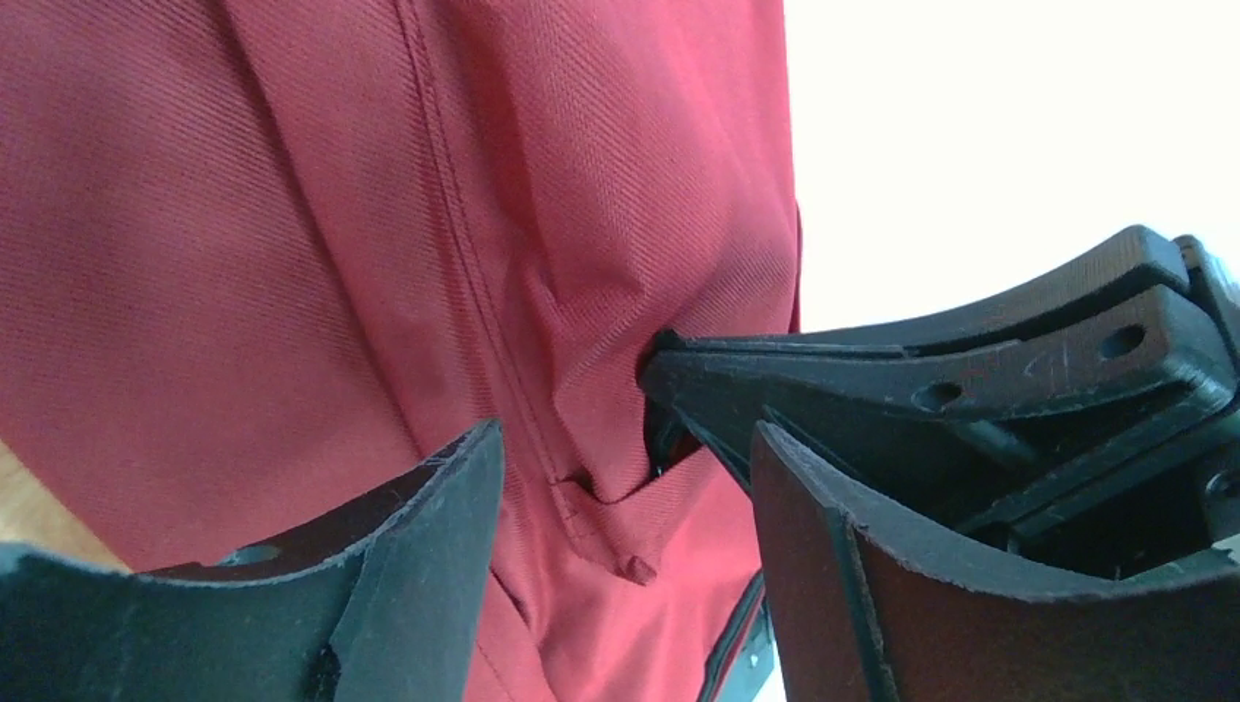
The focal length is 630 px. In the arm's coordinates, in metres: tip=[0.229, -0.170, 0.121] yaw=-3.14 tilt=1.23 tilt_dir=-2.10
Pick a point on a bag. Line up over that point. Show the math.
Bag: pixel (294, 263)
Spot straight below the gripper: (551, 427)
Offset right in the image ≈ -0.053 m
Offset up in the image ≈ 0.035 m
Image right, in the arm's axes = (cos(yaw), sin(yaw)) = (cos(-3.14), sin(-3.14)) = (-1.000, -0.002)
Image up, in the arm's axes = (-sin(yaw), cos(yaw)) = (0.002, -1.000)
Move = offset right × image right + offset up × image up = -0.053 × (-1.000, -0.002) + 0.035 × (0.002, -1.000) = (0.053, -0.035) m
Goal = tip + move = (0.229, -0.170) + (0.053, -0.035) = (0.282, -0.205) m
Length of the move = √(0.053² + (-0.035)²) = 0.064 m
Already lined up (within 0.02 m)? 0.064 ≥ 0.02, so no
